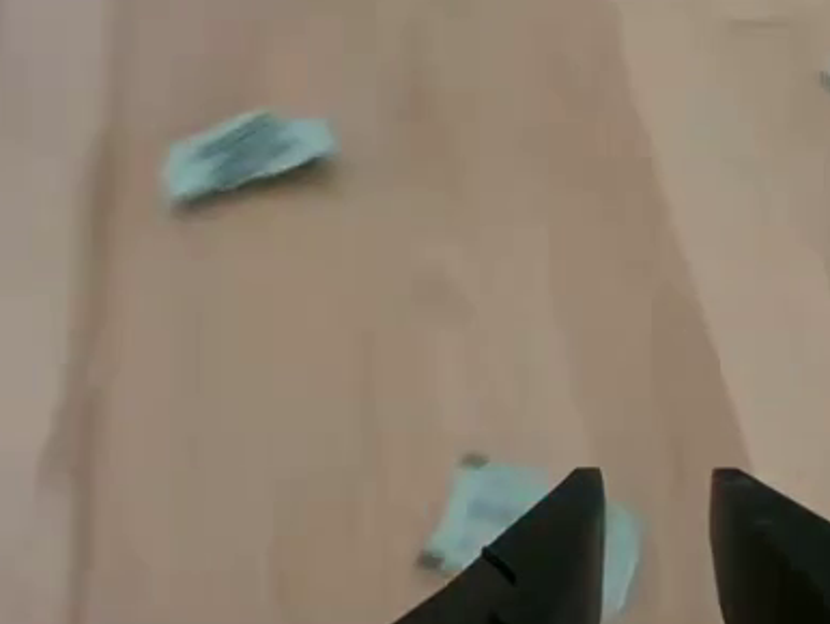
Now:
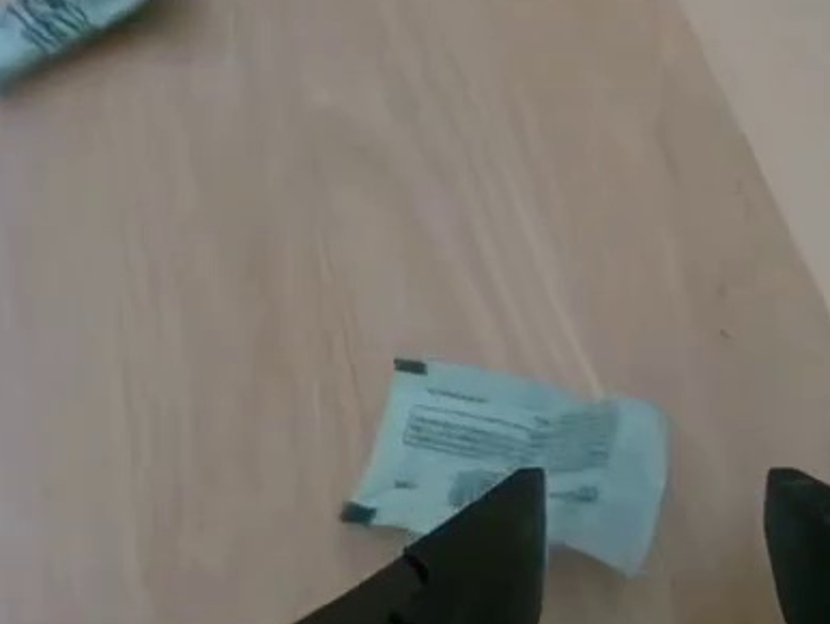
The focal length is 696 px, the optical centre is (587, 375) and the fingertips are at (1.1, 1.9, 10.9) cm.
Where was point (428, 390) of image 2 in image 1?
[484, 481]
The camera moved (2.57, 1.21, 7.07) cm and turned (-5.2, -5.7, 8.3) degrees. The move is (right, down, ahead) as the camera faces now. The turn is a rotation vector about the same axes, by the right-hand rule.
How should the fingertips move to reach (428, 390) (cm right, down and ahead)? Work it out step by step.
In image 1: (484, 481)
Lens distortion: small
Without the rotation = (484, 481) rotated by (5.2, 5.7, -8.3) degrees = (566, 425)
Parallax in x = 566 - 428 = 138 px
Pixels from centre = 566 - 587 = -21 px
Depth = (focal length * move right - pixels from centre * move ahead) / parallax = (696 * 2.57 - (-21) * 7.07) / 138 = (1788.72 - (-148.47)) / 138 = 1937.19 / 138 = 14.0 cm
Right of the camera = (x - centre x) * depth / focal length = (428 - 587) * 14.0 / 696 = -3.2 cm
Down from the camera = (y - centre y) * depth / focal length = (390 - 375) * 14.0 / 696 = 0.3 cm
From the fingertips = (right, down, depth) - fingertips = (-3.2, 0.3, 14.0) - (1.1, 1.9, 10.9) = (-4.3, -1.6, 3.1) cm
Is that point where the fingertips would close? no
